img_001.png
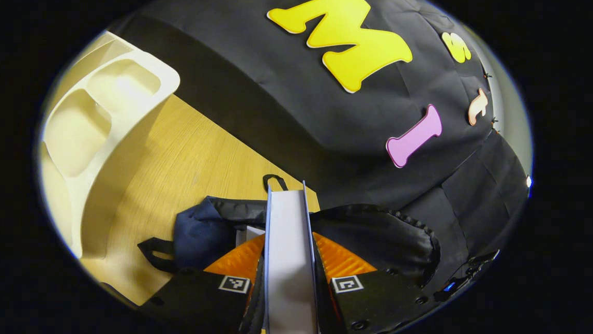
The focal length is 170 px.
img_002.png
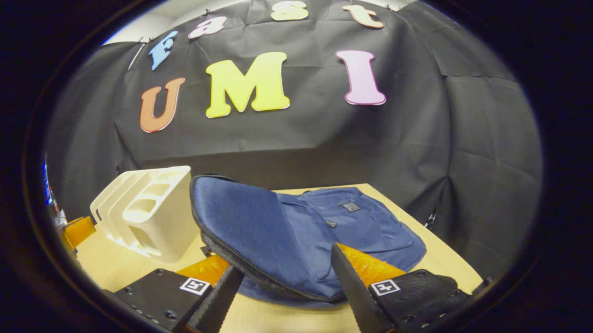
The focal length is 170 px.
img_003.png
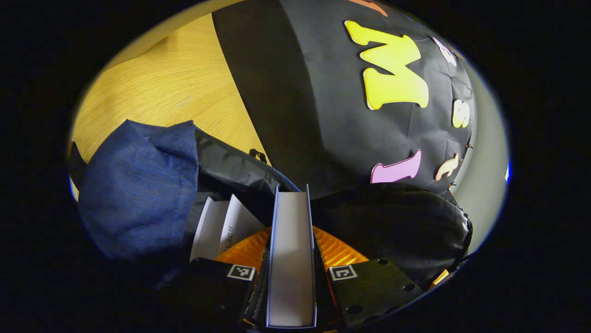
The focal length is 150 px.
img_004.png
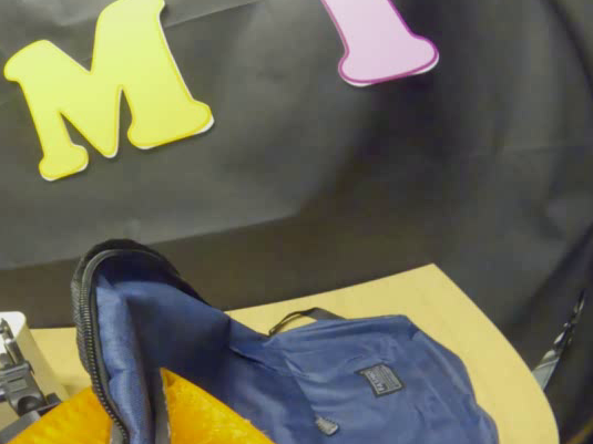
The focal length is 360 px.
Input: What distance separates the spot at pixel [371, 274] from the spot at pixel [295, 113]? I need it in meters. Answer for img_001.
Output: 0.402 m
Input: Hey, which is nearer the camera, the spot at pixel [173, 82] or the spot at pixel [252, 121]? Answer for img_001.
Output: the spot at pixel [173, 82]
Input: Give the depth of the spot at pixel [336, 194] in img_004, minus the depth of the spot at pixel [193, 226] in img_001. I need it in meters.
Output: 0.360 m
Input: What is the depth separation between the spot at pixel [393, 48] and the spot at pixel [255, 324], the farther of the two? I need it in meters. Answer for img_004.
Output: 0.116 m
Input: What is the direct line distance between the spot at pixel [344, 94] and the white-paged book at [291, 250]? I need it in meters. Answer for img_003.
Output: 0.381 m
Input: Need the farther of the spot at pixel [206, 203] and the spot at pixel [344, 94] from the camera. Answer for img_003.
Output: the spot at pixel [344, 94]
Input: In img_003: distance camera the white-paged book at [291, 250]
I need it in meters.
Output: 0.101 m
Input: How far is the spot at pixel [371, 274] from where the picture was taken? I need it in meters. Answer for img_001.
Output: 0.065 m
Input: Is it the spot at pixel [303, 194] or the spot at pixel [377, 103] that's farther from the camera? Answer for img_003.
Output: the spot at pixel [377, 103]
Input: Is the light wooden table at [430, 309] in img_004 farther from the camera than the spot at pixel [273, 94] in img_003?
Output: yes
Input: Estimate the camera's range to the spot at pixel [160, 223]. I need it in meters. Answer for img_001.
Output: 0.163 m
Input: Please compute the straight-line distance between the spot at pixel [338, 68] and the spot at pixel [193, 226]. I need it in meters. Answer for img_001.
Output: 0.470 m
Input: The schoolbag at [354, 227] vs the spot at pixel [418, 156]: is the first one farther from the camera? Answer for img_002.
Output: no
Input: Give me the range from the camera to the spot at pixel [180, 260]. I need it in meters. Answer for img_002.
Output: 0.234 m
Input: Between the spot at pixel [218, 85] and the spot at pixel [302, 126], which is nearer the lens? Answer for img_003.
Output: the spot at pixel [218, 85]
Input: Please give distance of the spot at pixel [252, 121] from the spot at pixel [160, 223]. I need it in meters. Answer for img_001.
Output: 0.331 m
